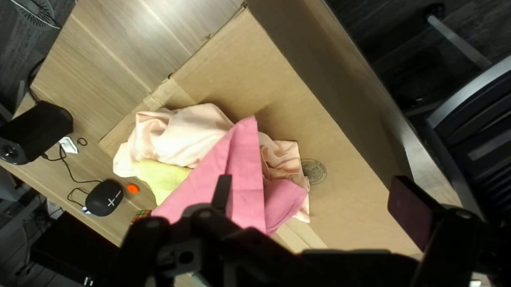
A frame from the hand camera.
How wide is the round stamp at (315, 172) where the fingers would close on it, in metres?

0.033 metres

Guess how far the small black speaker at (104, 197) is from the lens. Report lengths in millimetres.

948 millimetres

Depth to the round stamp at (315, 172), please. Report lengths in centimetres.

42.7 centimetres

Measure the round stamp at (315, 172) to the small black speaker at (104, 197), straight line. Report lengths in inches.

31.1 inches

